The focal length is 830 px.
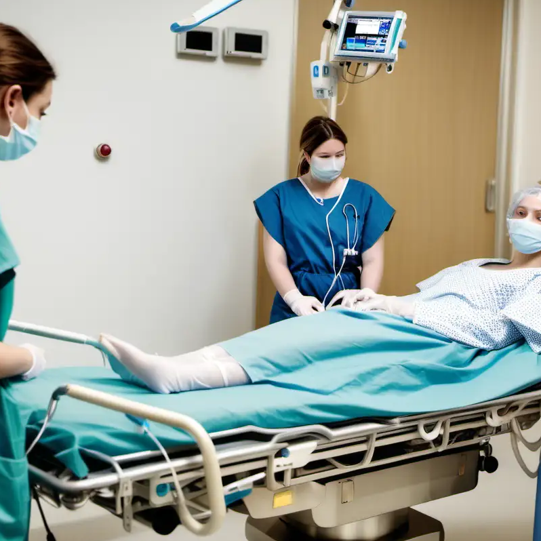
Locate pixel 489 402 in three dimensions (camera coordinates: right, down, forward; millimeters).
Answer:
(481, 290, 1803)

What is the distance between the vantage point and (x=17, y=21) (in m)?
2.90

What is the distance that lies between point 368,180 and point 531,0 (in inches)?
46.7

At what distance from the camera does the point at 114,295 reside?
10.4 feet

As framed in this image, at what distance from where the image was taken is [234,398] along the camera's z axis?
5.22ft

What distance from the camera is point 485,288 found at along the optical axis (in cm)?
219

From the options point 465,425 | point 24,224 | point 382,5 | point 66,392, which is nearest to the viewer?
point 66,392

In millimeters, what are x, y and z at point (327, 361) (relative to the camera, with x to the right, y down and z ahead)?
(128, 203, 1846)

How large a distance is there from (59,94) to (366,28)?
112cm

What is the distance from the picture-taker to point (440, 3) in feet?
12.1

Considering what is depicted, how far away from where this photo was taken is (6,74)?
52.8 inches

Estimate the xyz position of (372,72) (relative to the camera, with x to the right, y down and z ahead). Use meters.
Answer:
(0.35, -0.68, 2.81)

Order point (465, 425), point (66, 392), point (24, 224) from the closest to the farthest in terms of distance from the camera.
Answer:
point (66, 392)
point (465, 425)
point (24, 224)

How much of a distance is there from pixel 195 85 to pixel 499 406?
74.3 inches

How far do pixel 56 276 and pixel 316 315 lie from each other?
1381 millimetres

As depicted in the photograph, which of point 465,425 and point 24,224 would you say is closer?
point 465,425

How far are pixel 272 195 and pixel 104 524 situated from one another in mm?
1249

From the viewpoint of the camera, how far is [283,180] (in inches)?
134

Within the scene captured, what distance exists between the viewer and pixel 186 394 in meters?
1.65

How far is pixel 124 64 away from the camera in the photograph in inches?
122

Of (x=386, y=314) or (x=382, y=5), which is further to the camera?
(x=382, y=5)

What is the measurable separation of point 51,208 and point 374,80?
1.48 meters

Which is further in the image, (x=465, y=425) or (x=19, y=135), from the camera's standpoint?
(x=465, y=425)
